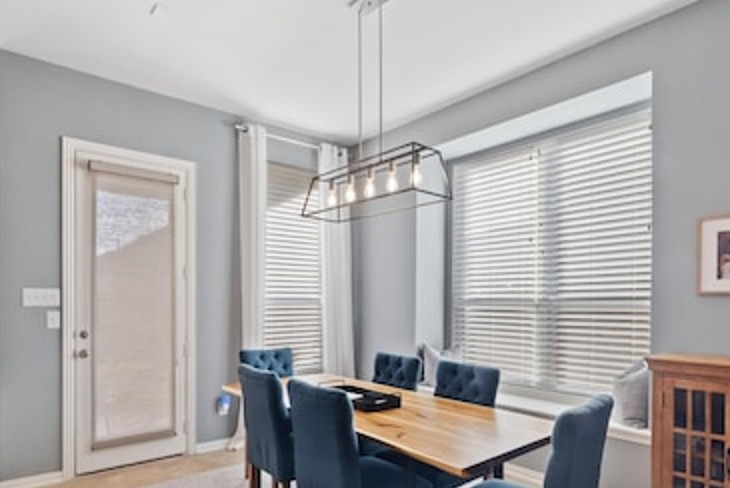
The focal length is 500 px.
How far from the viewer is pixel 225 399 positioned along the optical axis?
413cm

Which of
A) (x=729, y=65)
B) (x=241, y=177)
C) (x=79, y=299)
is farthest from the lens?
(x=241, y=177)

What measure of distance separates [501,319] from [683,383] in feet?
5.98

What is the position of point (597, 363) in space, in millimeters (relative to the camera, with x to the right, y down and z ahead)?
(1640, 863, 3433)

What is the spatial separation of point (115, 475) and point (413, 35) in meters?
3.61

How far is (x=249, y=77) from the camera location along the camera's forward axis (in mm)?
3820

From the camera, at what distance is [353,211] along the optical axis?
515 centimetres

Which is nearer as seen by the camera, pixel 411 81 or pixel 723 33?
pixel 723 33

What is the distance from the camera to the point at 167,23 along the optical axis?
10.3ft

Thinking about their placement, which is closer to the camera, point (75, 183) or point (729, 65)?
point (729, 65)

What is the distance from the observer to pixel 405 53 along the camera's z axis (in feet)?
11.4

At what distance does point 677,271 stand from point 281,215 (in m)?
3.26

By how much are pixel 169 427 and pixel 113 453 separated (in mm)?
437

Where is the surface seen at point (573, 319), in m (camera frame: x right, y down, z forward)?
(1.52, 0.58, 3.61)

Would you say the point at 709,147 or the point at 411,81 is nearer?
the point at 709,147

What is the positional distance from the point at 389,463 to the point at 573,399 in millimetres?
1856

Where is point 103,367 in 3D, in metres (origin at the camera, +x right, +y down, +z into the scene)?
(-1.95, 0.93, 3.60)

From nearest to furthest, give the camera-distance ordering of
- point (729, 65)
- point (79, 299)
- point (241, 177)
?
1. point (729, 65)
2. point (79, 299)
3. point (241, 177)

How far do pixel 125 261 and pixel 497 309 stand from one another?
9.81 ft

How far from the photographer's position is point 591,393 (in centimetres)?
342

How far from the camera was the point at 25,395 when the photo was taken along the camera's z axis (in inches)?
129

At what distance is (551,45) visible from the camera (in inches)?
132

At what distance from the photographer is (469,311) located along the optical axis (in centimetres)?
440
